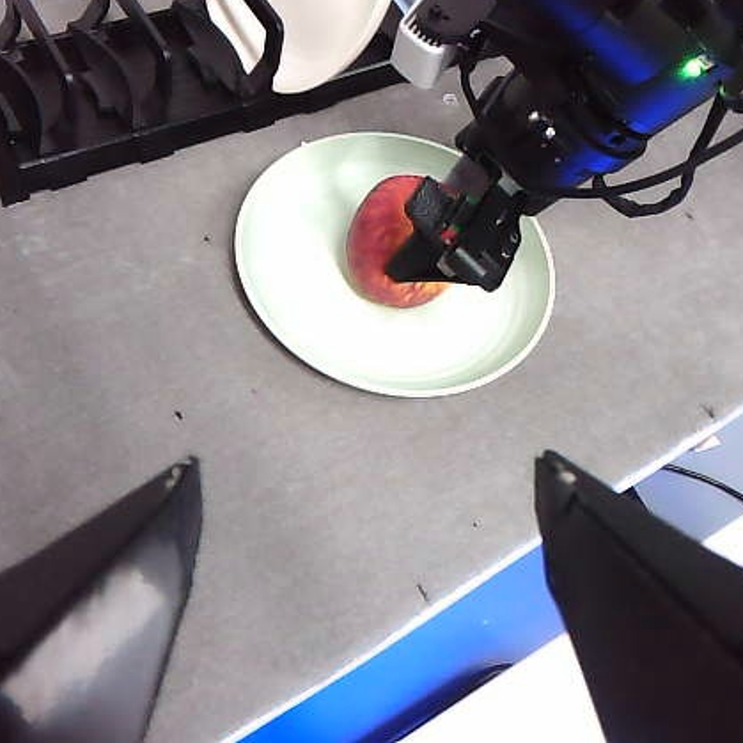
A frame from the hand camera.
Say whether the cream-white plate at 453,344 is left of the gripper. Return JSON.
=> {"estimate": false}
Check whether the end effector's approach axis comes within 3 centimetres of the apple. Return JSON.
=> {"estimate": false}
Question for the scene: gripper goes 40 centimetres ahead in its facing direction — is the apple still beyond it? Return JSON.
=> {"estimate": false}
